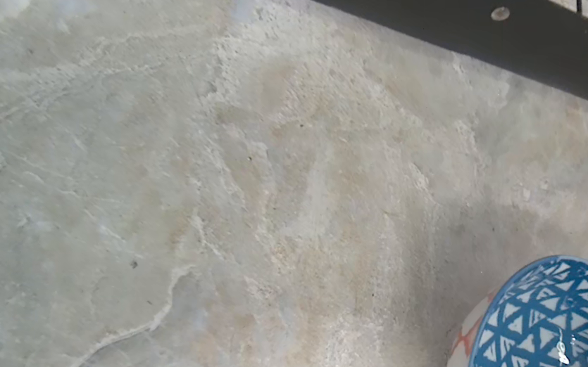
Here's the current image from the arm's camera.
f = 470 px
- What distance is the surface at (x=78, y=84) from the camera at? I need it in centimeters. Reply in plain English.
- In this image, the depth of the surface at (x=78, y=84) is roughly 21.3 centimetres.
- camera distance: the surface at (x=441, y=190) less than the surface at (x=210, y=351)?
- Nope
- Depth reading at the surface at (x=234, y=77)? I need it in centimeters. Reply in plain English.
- The surface at (x=234, y=77) lies at roughly 23.1 centimetres from the camera.
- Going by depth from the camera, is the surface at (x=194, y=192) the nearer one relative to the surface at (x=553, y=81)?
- Yep
